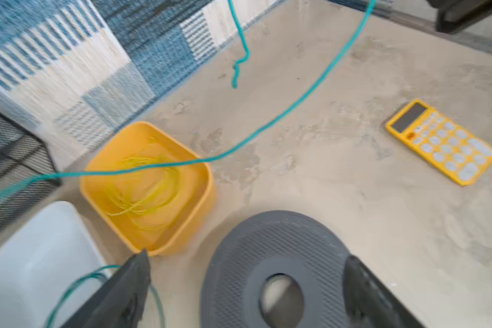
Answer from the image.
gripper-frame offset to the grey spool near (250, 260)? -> 1.0 centimeters to the right / 20.4 centimeters down / 15.9 centimeters forward.
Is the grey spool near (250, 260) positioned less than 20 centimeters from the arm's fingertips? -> Nope.
